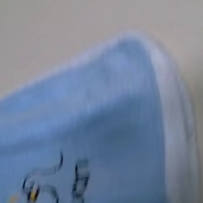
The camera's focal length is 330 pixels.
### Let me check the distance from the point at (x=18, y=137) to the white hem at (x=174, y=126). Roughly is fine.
10 cm

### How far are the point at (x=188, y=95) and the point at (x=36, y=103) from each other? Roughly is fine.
10 cm

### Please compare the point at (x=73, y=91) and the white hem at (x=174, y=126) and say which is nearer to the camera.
The white hem at (x=174, y=126)

